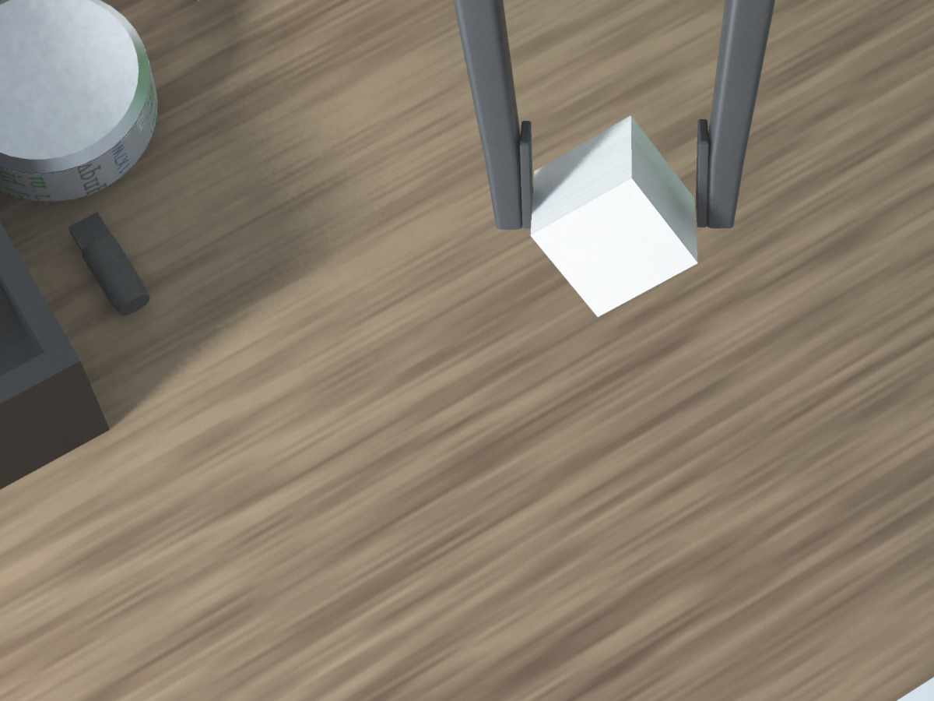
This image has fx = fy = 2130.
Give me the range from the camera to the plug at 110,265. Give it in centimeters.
85.7 cm
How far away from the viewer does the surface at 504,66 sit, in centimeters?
49.3 cm
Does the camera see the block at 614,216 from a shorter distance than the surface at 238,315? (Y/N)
Y
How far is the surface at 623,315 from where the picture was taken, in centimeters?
86.6 cm
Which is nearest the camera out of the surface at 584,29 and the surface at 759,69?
the surface at 759,69
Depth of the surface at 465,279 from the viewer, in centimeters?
87.1 cm
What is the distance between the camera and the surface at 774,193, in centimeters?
88.8 cm
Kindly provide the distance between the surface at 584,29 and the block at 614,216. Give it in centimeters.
42.4 cm
